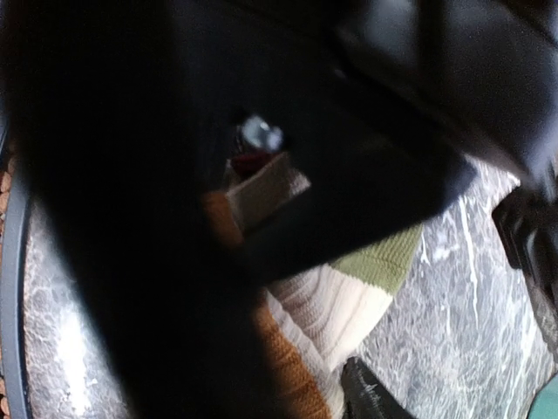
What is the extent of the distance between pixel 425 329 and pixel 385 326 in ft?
0.11

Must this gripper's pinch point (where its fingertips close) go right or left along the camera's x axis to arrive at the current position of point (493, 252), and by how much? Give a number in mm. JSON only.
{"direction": "right", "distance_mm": 150}

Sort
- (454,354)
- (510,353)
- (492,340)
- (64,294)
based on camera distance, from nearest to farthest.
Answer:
1. (64,294)
2. (454,354)
3. (492,340)
4. (510,353)

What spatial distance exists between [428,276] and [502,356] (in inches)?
6.79

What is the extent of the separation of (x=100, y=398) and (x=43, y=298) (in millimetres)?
41

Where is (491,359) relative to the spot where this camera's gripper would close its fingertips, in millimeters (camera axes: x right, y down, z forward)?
(183, 94, 100)

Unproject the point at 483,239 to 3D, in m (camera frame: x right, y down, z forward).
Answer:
(0.135, 0.018, 0.156)

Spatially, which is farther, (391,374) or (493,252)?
(493,252)

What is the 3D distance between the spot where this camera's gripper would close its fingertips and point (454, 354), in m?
0.15

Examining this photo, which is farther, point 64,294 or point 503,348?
point 503,348

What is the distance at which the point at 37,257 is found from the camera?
0.239 ft

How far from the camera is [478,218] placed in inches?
5.97

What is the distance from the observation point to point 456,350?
0.15 m

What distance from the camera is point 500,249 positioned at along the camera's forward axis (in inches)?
6.60

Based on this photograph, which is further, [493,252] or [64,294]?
[493,252]

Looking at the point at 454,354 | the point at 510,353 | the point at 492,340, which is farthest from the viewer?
the point at 510,353

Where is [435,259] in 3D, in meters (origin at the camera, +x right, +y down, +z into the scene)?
(0.085, 0.025, 0.136)

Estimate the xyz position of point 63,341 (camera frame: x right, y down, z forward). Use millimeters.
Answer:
(-69, 44, 77)

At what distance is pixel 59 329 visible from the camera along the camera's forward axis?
0.08m

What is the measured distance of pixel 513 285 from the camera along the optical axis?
18.4cm

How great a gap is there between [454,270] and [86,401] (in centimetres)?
18.6

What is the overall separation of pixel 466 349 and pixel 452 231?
0.09 metres

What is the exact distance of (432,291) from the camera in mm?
137

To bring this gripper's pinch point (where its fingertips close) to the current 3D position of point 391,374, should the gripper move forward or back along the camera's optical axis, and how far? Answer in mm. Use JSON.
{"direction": "back", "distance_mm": 33}

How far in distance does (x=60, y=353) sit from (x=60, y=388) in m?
0.02

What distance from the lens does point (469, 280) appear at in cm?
15.2

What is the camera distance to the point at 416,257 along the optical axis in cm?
13.1
